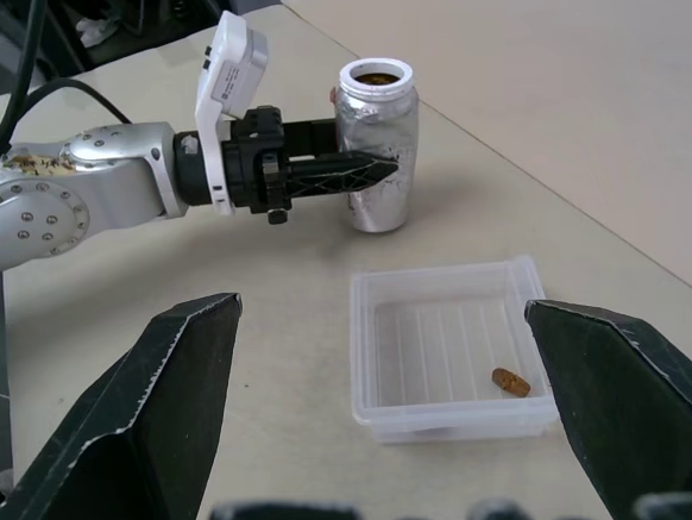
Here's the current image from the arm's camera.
As for pixel (129, 370) and pixel (168, 49), the farther away is pixel (168, 49).
Pixel (491, 376) is at a depth of 251 millimetres.
From the viewpoint, pixel (300, 456) is farther than pixel (534, 325) by approximately 135 millimetres.
